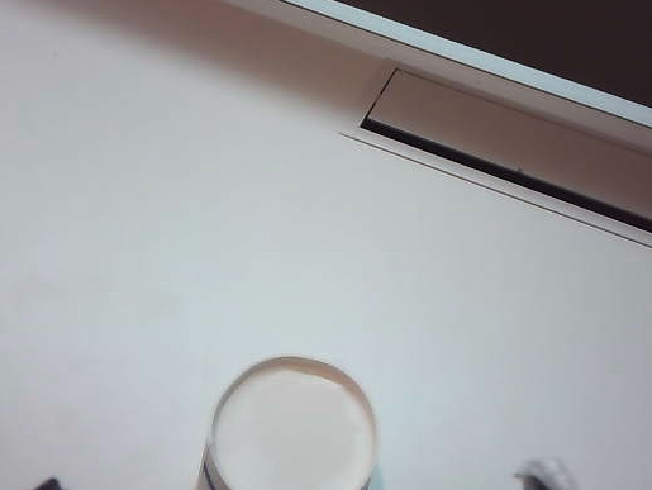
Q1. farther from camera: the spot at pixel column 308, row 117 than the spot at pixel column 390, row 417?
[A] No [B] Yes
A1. [B] Yes

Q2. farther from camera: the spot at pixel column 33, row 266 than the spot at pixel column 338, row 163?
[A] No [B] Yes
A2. [A] No

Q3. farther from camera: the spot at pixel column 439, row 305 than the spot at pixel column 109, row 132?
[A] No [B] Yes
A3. [A] No

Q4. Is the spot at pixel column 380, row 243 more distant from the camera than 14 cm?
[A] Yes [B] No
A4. [A] Yes

